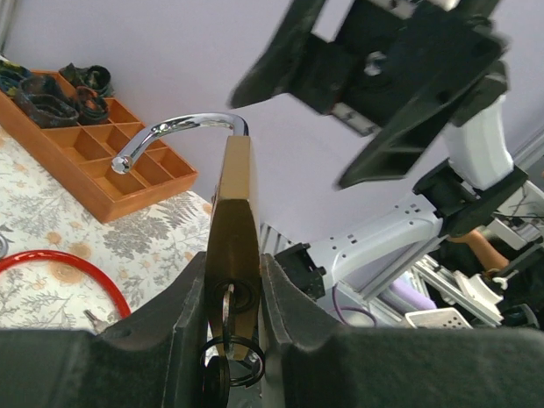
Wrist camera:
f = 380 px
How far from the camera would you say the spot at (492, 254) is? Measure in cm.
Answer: 138.0 cm.
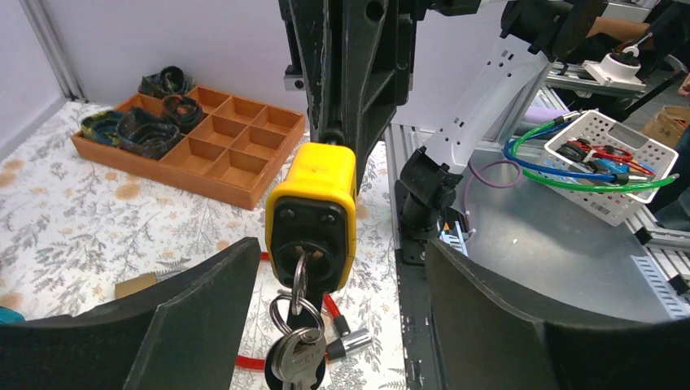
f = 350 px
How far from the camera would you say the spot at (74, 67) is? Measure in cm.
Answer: 76.8 cm.
